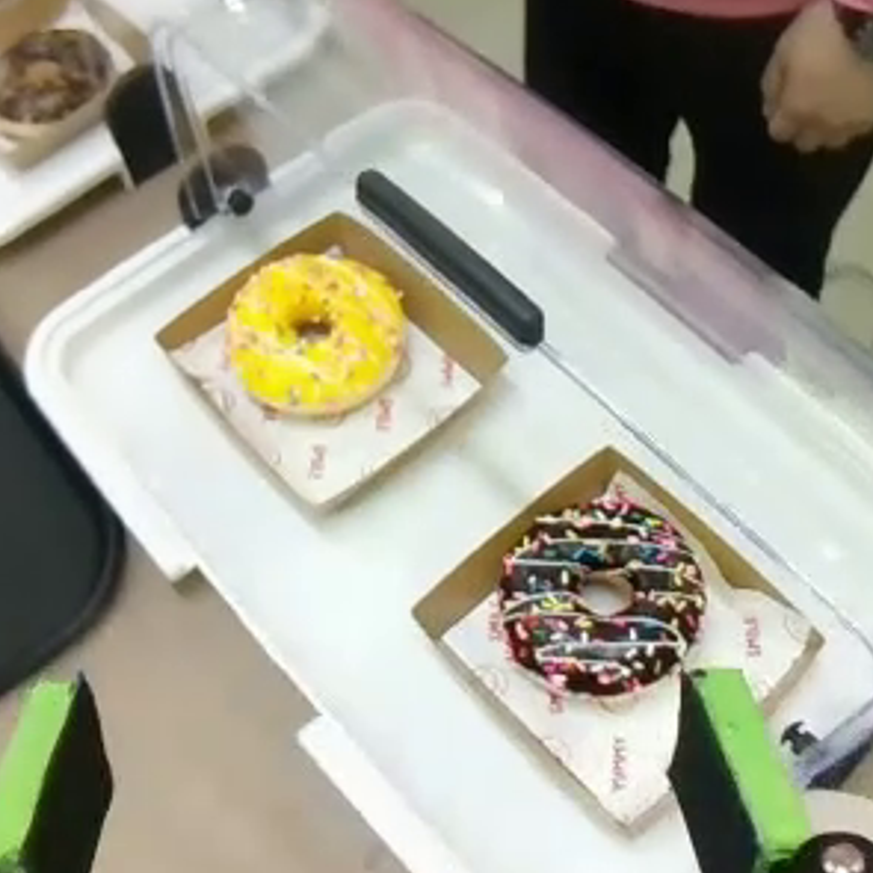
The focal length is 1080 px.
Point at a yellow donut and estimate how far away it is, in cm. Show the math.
Position in the image: (315, 324)
Edges: (229, 335), (403, 335)
Size in the image = 403 - 229 = 174 px
True size ≈ 9.1 cm
Depth = focal length * true size / size in the image = 1080 * 9.1 / 174 = 56.5 cm
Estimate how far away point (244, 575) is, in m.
0.522
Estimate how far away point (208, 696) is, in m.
0.501
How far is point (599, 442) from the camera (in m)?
0.521
